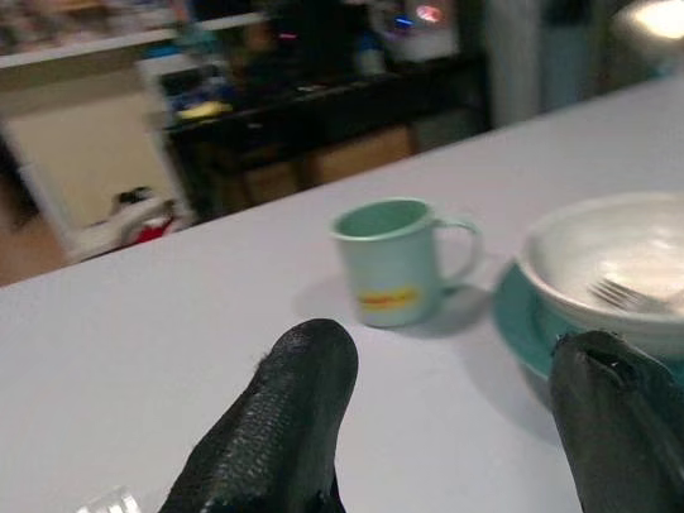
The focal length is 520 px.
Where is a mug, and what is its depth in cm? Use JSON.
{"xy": [398, 259], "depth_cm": 35.9}
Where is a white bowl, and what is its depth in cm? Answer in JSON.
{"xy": [670, 253], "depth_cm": 33.5}
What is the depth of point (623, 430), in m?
0.071
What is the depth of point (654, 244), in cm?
34.1
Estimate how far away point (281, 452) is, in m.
0.063
